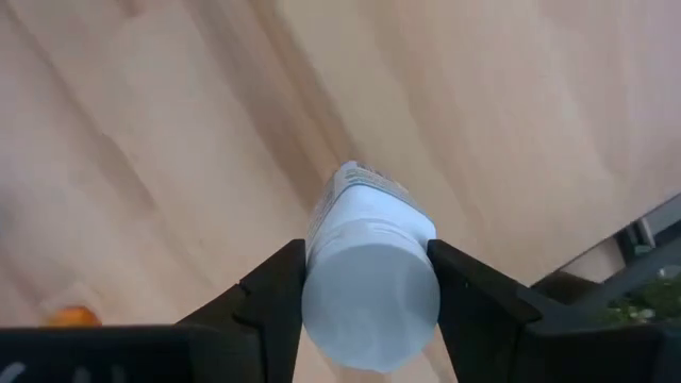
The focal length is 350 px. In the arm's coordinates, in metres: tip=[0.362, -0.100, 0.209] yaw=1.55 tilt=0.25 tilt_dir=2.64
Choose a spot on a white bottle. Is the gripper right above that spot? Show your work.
White bottle: at (372, 287)
Where the gripper would land: (370, 251)
Error right in the picture ≈ -0.003 m
Error up in the picture ≈ -0.003 m
Picture right, in the arm's axes = (cos(yaw), sin(yaw)) = (cos(1.55), sin(1.55)) = (0.021, 1.000)
Picture up, in the arm's axes = (-sin(yaw), cos(yaw)) = (-1.000, 0.021)
Move = error right × picture right + error up × picture up = -0.003 × (0.021, 1.000) + (-0.003) × (-1.000, 0.021) = (0.003, -0.003) m
Target = tip + move = (0.362, -0.100) + (0.003, -0.003) = (0.365, -0.103) m
Length of the move = √(0.003² + (-0.003)²) = 0.004 m
Lined up (within 0.02 m)? 0.004 < 0.02, so yes
